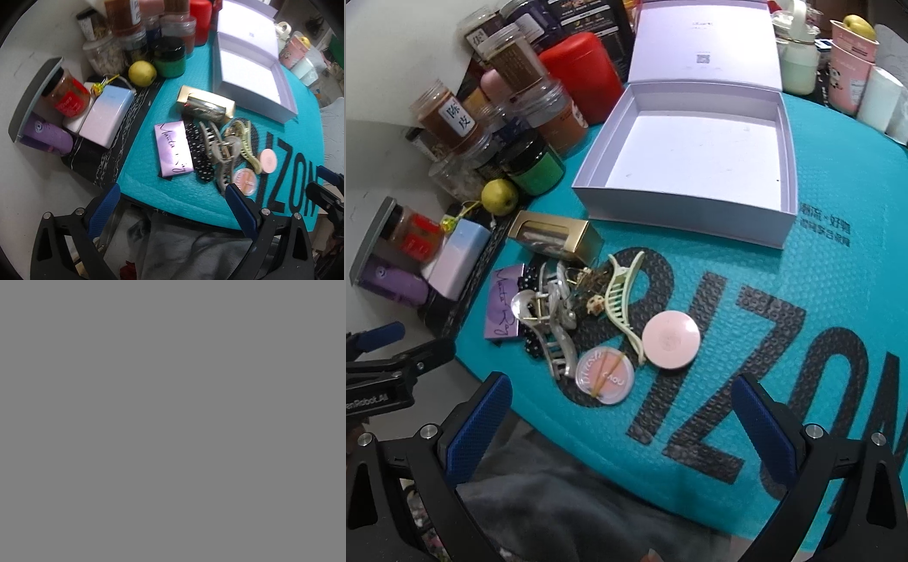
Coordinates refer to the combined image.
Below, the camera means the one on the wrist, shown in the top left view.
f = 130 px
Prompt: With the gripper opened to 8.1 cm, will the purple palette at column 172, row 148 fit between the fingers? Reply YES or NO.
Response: YES.

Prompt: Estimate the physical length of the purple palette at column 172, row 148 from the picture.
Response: About 9.1 cm.

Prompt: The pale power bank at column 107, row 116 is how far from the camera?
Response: About 22.4 cm.

